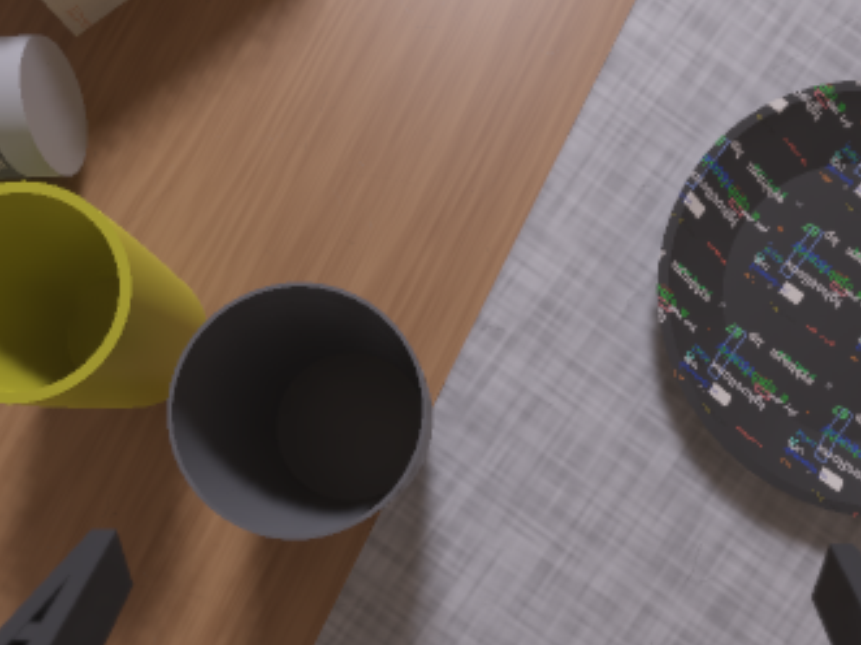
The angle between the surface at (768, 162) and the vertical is 64°.
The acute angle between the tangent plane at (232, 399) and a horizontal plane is 88°.
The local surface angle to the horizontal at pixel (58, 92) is 90°.
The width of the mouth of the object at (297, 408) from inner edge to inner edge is 8 centimeters.
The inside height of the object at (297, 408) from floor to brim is 11 centimeters.
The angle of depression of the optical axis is 80°.
